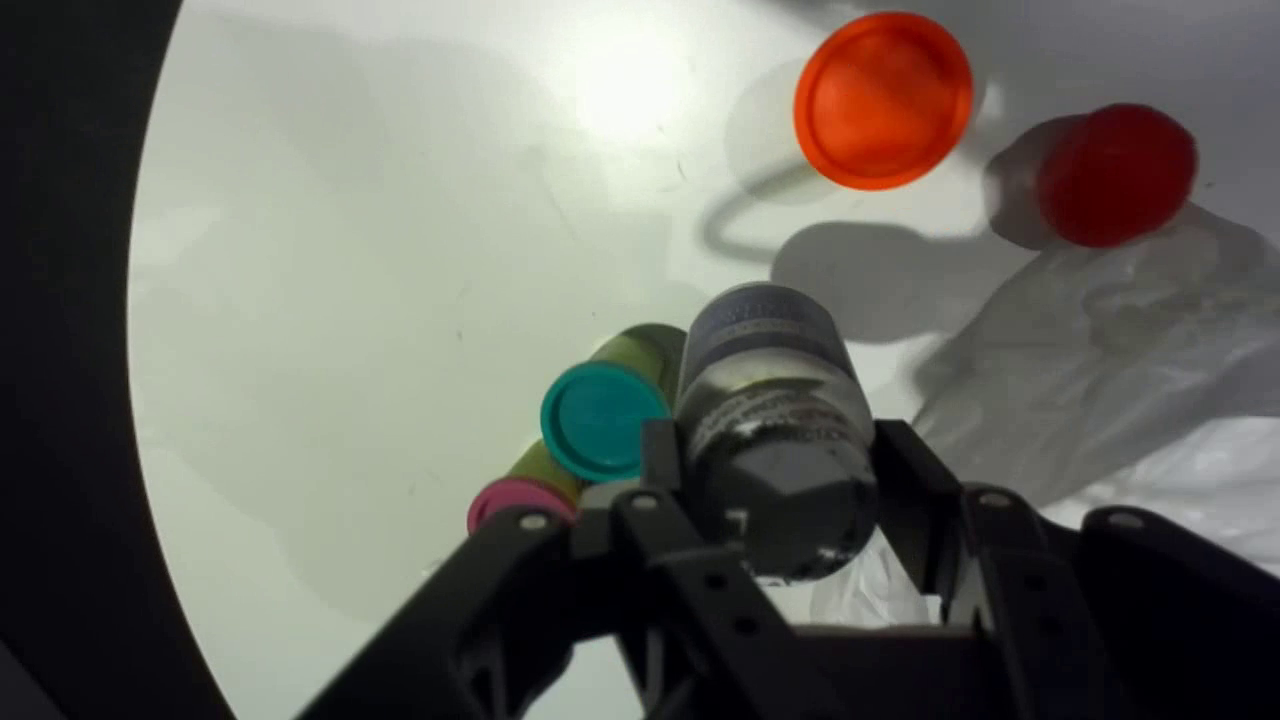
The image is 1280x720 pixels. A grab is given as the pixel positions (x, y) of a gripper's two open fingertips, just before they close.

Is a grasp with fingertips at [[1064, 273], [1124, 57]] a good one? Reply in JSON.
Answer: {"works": true}

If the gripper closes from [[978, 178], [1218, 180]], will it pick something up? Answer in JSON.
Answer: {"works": true}

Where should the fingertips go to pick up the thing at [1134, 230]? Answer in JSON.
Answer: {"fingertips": [[1035, 258], [1165, 73]]}

